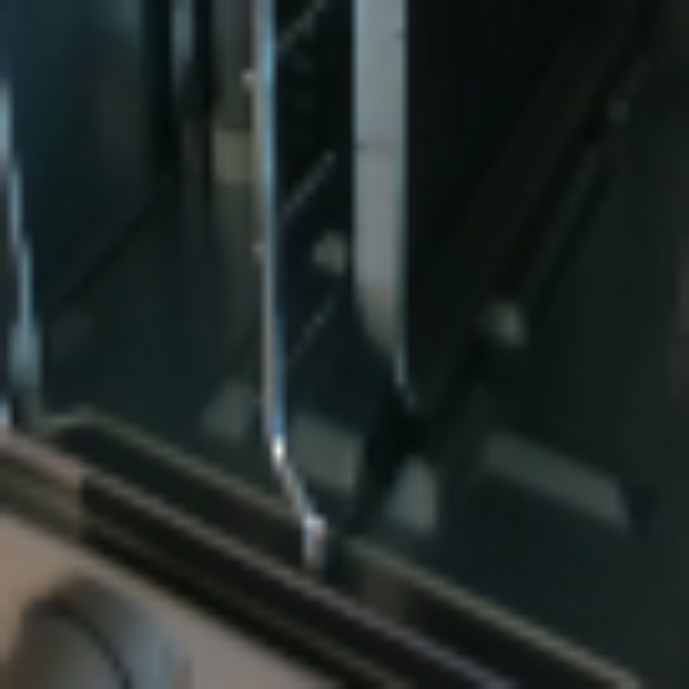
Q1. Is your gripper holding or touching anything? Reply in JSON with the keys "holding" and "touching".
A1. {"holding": null, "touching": null}

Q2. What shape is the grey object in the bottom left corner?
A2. It has a rounded, knob-like shape.

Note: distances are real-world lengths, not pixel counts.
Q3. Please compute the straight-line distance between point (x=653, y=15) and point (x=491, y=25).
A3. Best guess: 12.8 cm.

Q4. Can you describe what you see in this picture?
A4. It's a blurry close-up of a dark, glossy panel with shiny metallic vertical strips in front of or reflected in it, and a lighter surface with a rounded grey object at the bottom left.

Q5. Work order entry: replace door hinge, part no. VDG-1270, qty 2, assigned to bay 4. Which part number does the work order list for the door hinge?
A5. VDG-1270

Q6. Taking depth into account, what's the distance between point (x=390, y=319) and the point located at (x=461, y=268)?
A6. Estimated: 4.4 cm.

